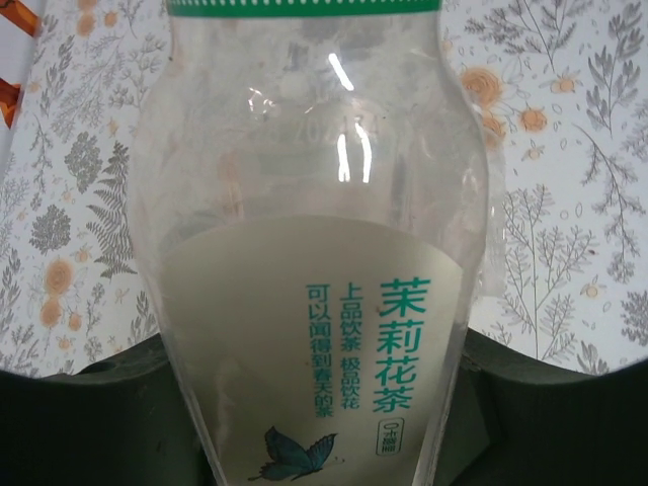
Comparing the spot at pixel x=162, y=377 and the spot at pixel x=35, y=232, the smaller distance from the camera belongs to the spot at pixel x=162, y=377.
Between the spot at pixel x=22, y=108 and the pale bottle at x=314, y=253, the more distant from the lens is the spot at pixel x=22, y=108.
In camera coordinates, the spot at pixel x=401, y=416 has a depth of 6.0 centimeters.
The distance of the spot at pixel x=571, y=60 from the pale bottle at x=314, y=253 is about 38.5 centimeters.
Between the spot at pixel x=31, y=219 and the spot at pixel x=35, y=232, the distance is 1.9 centimeters.
